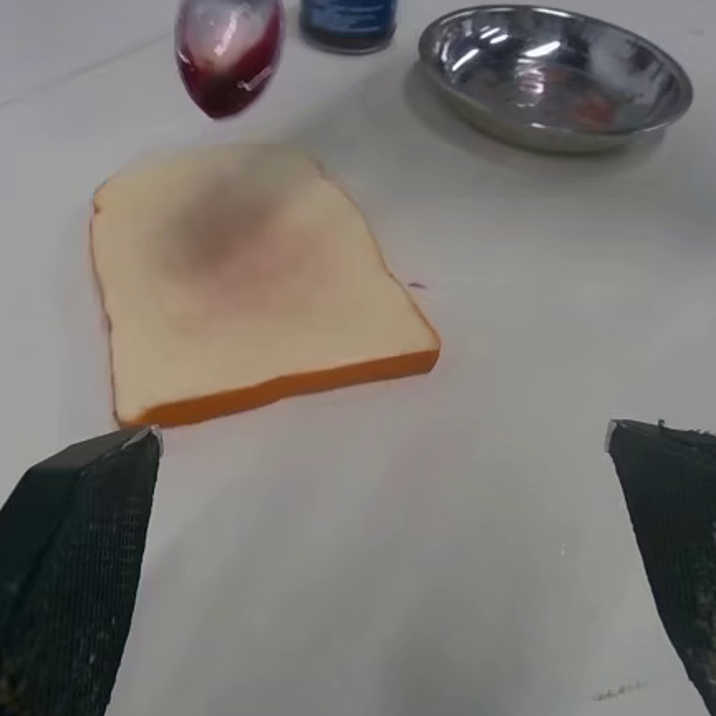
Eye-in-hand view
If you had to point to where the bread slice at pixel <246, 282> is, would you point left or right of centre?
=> left
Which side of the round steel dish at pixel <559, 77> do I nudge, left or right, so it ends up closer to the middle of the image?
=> right
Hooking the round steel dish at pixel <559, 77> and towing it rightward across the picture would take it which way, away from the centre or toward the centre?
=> away from the centre
